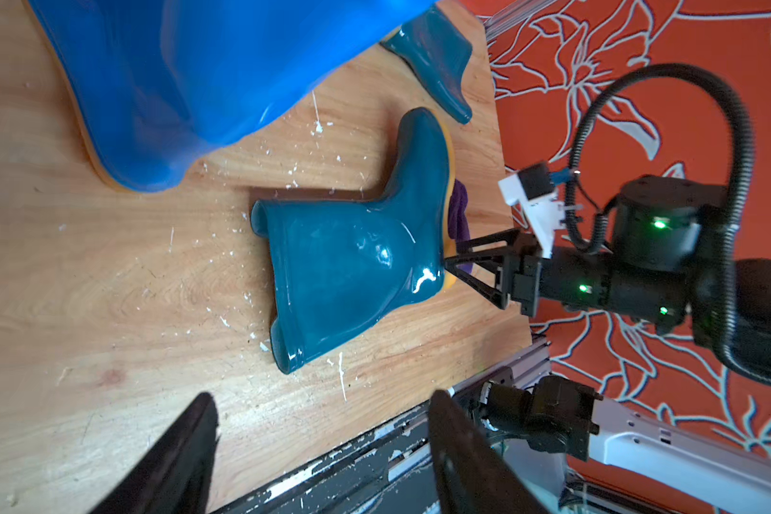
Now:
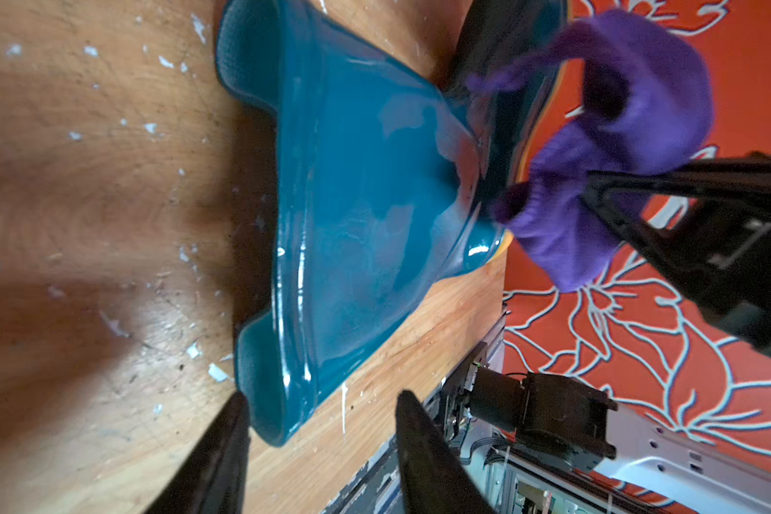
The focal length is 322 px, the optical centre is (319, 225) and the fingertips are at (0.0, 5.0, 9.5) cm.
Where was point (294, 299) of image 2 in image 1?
[286, 310]
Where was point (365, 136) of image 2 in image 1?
[316, 236]
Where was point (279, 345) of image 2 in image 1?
[283, 332]
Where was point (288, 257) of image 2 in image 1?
[280, 291]
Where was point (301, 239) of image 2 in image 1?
[286, 283]
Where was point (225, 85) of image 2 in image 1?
[254, 232]
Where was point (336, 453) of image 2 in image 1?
[342, 412]
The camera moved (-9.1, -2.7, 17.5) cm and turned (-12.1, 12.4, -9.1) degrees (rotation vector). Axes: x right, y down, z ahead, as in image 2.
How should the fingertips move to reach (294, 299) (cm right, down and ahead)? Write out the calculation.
In image 1: (286, 310)
Lens distortion: small
Without the rotation = (286, 310) rotated by (12.1, -12.4, 9.1) degrees = (207, 231)
Shift in x = 207 - 294 = -87 px
Pixels from centre = 207 - 319 = -112 px
Depth = (focal length * move right - pixels from centre * move ahead) / shift = (322 * (-9.1) - (-112) * 17.5) / (-87) = (-2930.2 - (-1960)) / (-87) = -970.2 / (-87) = 11.2 cm
Right of the camera: about -0.9 cm
Down from the camera: about 2.4 cm
From the fingertips = (right, down, depth) - fingertips = (-0.9, 2.4, 11.2) - (0.0, 5.0, 9.5) = (-0.9, -2.6, 1.7) cm
Would closing now pinch that exact spot? no
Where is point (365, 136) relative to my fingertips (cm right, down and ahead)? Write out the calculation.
In image 1: (316, 236)
Lens distortion: small
Without the rotation = (316, 236) rotated by (12.1, -12.4, 9.1) degrees = (248, 160)
Shift in x = 248 - 365 = -117 px
Pixels from centre = 248 - 319 = -71 px
Depth = (focal length * move right - pixels from centre * move ahead) / shift = (322 * (-9.1) - (-71) * 17.5) / (-117) = (-2930.2 - (-1242.5)) / (-117) = -1687.7 / (-117) = 14.4 cm
Right of the camera: about 2.0 cm
Down from the camera: about -3.7 cm
From the fingertips = (right, down, depth) - fingertips = (2.0, -3.7, 14.4) - (0.0, 5.0, 9.5) = (2.0, -8.7, 4.9) cm
Would closing now pinch that exact spot? no
